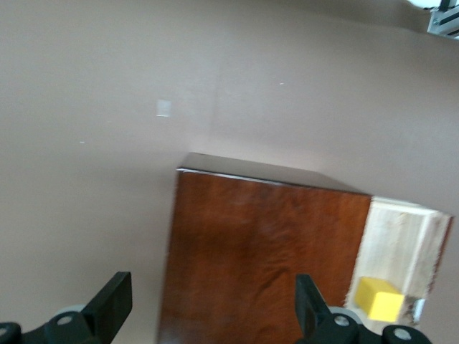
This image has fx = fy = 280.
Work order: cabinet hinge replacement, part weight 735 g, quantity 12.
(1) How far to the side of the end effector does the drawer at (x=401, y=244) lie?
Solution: About 30 cm to the right.
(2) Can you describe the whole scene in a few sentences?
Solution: A wooden piece with a reddish-brown face sits on a plain, light greyish surface, with a pale open compartment at its right side holding a yellow block. Two black gripper fingers reach in from the bottom of the view. A bit of metallic hardware shows in the top right corner.
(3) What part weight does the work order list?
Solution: 735 g
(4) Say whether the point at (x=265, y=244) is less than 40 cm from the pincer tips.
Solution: yes
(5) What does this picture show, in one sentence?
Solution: It shows a robot gripper's view of a brown wooden cabinet-like piece with an open compartment that contains a yellow block.
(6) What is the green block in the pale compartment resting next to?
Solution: The block in the compartment is yellow, not green, and it rests near the compartment's pale wall.
